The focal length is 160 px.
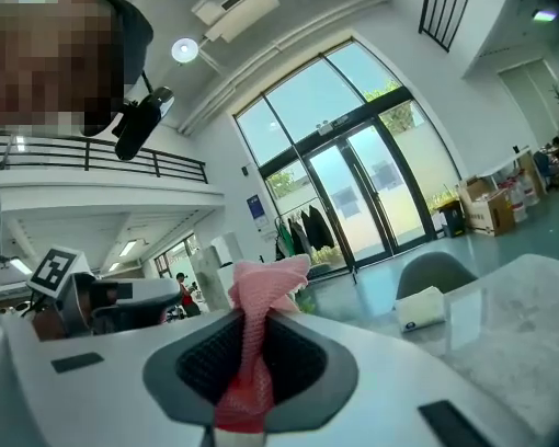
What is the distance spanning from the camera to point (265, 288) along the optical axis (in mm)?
102

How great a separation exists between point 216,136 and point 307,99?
228.8 cm

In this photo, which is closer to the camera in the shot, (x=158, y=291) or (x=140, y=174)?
(x=158, y=291)

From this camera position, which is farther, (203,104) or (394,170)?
(203,104)

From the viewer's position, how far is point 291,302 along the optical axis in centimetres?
10.9

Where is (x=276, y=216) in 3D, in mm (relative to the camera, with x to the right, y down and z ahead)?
(-53, -146, 3351)

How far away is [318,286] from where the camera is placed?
9.924 ft

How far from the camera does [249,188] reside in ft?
11.369

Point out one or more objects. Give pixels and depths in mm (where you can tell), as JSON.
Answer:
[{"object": "grey chair", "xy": [435, 273]}, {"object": "cloth", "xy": [262, 279], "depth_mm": 105}, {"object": "white tissue box", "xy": [419, 308]}]

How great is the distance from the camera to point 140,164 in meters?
2.209

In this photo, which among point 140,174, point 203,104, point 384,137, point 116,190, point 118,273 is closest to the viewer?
point 116,190

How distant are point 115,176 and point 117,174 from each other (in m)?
0.057

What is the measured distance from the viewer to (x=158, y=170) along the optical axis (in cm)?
252.2

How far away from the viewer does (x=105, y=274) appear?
3.674 metres

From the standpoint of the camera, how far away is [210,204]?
335.4cm

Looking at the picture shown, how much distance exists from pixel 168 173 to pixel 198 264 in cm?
224.0

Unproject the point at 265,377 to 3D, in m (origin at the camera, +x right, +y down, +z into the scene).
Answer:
(-0.006, 0.106, 0.088)

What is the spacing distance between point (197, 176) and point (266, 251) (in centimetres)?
236.6
